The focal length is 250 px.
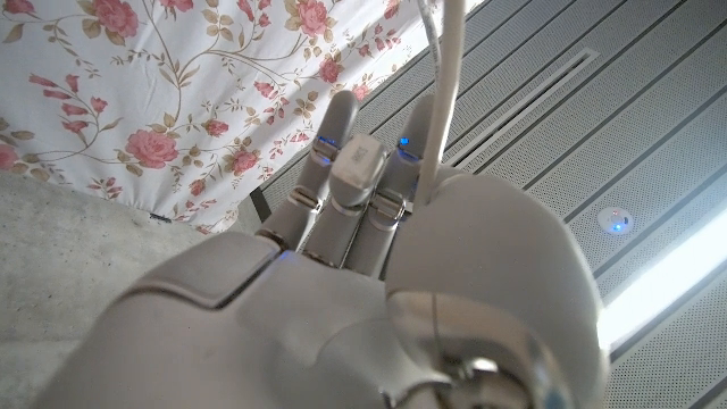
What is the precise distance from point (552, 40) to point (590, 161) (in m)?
0.722

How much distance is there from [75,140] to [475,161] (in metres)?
1.333

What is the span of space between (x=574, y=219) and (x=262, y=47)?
1238 millimetres

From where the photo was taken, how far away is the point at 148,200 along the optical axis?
1.854 feet

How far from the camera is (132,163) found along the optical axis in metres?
0.497

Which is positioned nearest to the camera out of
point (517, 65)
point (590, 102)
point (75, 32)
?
point (75, 32)

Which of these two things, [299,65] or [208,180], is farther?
[208,180]

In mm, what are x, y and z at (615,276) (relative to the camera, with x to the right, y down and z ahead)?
(923, 218, 943)

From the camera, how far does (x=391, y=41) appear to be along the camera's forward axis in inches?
22.84

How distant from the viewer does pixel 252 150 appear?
23.76 inches

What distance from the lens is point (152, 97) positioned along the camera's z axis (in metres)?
0.440

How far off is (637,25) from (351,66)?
165.6 cm

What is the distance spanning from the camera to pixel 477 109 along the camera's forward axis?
1364 mm

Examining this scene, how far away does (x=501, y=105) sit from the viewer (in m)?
1.333

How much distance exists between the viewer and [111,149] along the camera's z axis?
0.464m

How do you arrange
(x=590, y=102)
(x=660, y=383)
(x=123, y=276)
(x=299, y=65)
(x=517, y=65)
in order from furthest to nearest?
(x=517, y=65) > (x=590, y=102) > (x=660, y=383) > (x=123, y=276) > (x=299, y=65)

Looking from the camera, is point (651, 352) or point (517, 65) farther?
point (517, 65)

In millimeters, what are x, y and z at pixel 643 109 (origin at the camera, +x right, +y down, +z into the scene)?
(1225, -426, 1123)

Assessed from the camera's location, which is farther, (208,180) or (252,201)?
(252,201)

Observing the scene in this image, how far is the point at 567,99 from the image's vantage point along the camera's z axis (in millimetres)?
1240

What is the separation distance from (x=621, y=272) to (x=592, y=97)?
776 millimetres

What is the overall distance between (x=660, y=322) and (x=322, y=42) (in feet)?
4.365

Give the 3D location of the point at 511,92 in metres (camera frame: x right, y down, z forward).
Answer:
(0.763, -0.593, 1.341)
